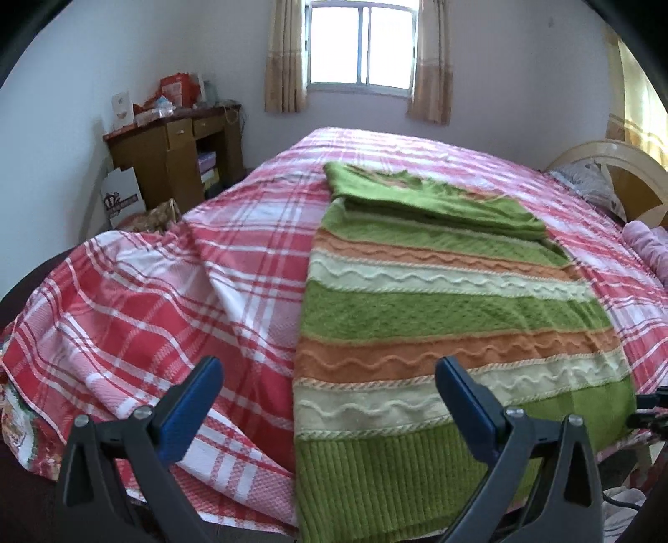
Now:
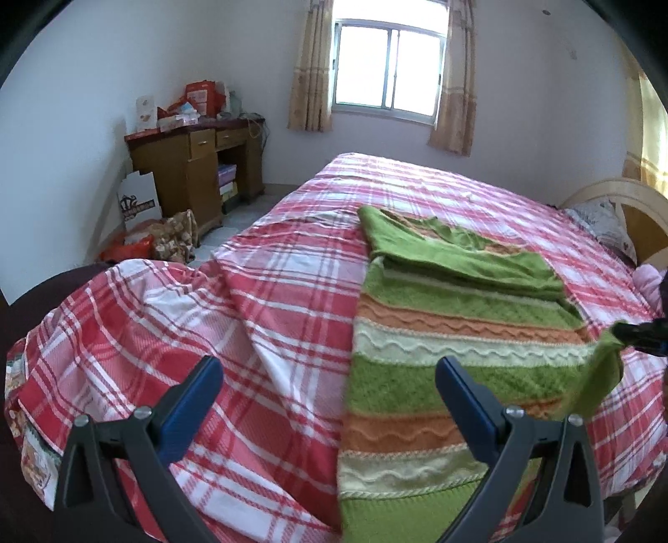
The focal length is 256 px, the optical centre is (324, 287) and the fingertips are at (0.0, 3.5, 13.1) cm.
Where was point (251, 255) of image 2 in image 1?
[218, 213]
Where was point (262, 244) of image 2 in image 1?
[229, 204]
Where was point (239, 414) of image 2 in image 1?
[196, 349]
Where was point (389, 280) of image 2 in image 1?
[350, 220]
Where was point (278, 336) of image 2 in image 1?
[235, 273]
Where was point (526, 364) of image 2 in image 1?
[506, 294]
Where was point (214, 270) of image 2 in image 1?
[183, 230]
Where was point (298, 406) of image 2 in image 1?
[249, 332]
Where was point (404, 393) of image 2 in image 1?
[364, 318]
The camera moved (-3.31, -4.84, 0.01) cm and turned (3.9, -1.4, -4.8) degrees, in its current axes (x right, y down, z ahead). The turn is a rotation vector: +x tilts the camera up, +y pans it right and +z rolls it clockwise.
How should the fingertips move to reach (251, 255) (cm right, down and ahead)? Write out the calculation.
In image 1: (218, 213)
Lens distortion: too large to triangulate
Depth: about 33.5 cm
Right of the camera: about -9.8 cm
Down from the camera: about -4.3 cm
From the fingertips = (right, down, depth) - fingertips = (-9.8, -4.3, 33.5) - (0.0, 3.5, 13.1) = (-9.8, -7.8, 20.4) cm
Between the fingers? no
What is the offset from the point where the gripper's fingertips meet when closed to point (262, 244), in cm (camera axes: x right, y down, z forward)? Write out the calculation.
In image 1: (229, 204)
Lens distortion: too large to triangulate
Depth: about 36.3 cm
Right of the camera: about -9.1 cm
Down from the camera: about -6.1 cm
From the fingertips = (right, down, depth) - fingertips = (-9.1, -6.1, 36.3) - (0.0, 3.5, 13.1) = (-9.1, -9.6, 23.2) cm
Between the fingers? no
